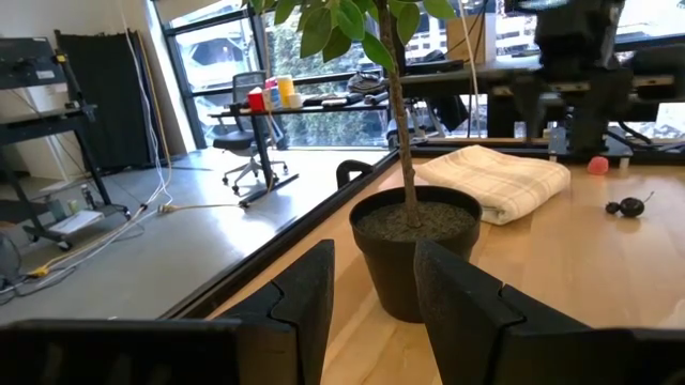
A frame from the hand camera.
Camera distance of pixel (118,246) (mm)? 2463 millimeters
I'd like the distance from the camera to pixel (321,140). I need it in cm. 386.3 centimeters
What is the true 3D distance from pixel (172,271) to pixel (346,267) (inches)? 77.5 inches
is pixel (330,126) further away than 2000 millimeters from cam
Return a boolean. True
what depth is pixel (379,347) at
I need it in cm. 30.5 centimeters
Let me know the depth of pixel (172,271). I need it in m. 2.061 meters
